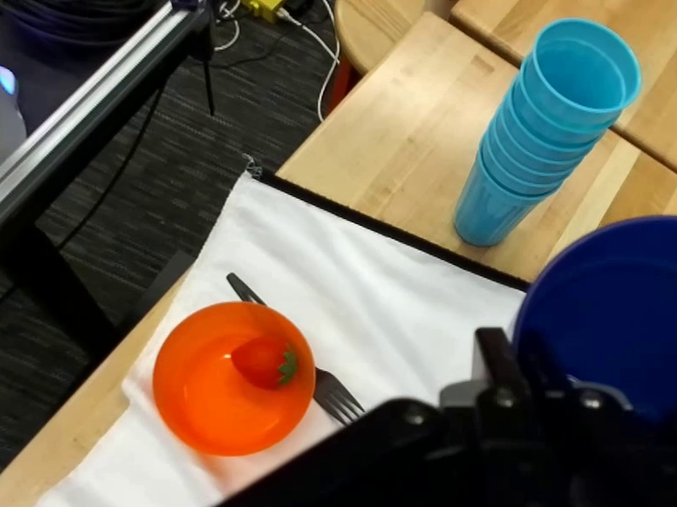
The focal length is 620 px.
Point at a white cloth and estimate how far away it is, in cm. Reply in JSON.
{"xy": [388, 308], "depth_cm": 56.3}
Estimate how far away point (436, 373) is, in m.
0.551
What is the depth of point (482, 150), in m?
0.506
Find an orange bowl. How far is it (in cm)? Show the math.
Location: (228, 416)
Endpoints: (153, 379), (314, 379)
Span in pixels = 314 - 153 = 161 px
True span: about 11.9 cm
Distance = focal length * true span / span in pixels = 620 * 11.9 / 161 = 45.8 cm
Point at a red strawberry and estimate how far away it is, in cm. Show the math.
Location: (263, 359)
Endpoints: (242, 374), (293, 349)
Span in pixels = sqrt((293 - 242)^2 + (374 - 349)^2) = 57 px
True span: about 4.4 cm
Distance = focal length * true span / span in pixels = 620 * 4.4 / 57 = 47.9 cm
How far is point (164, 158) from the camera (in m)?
1.599
